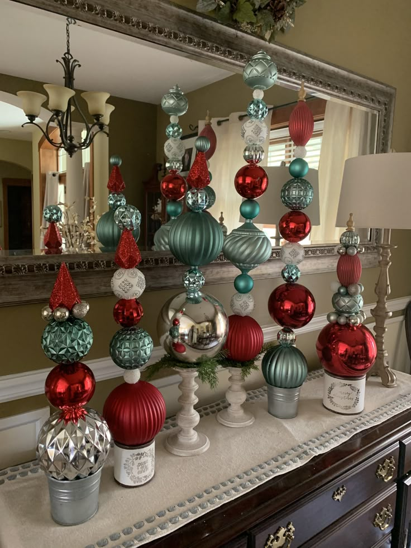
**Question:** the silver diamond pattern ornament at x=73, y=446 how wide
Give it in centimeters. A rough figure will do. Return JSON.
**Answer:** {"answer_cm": 14}

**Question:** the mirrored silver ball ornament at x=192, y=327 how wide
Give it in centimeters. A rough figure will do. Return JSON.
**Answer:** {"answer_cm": 16}

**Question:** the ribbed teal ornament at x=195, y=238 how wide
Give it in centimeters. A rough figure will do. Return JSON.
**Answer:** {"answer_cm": 12}

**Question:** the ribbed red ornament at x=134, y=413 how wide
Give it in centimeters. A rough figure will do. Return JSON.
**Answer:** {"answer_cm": 13}

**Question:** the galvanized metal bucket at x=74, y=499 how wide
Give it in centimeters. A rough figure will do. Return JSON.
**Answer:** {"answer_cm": 11}

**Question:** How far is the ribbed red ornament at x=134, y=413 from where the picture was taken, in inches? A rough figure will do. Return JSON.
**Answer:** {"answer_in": 46}

